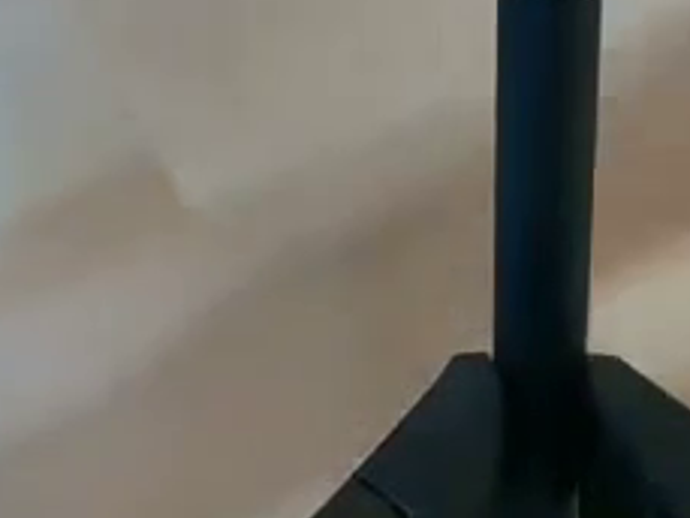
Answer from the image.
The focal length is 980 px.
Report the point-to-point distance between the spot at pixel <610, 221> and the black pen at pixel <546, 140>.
roughly 8.4 cm

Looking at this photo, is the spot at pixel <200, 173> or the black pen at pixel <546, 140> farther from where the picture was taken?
the spot at pixel <200, 173>

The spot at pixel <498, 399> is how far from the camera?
Roughly 9.3 cm.

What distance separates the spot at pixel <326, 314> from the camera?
17.1 cm from the camera.

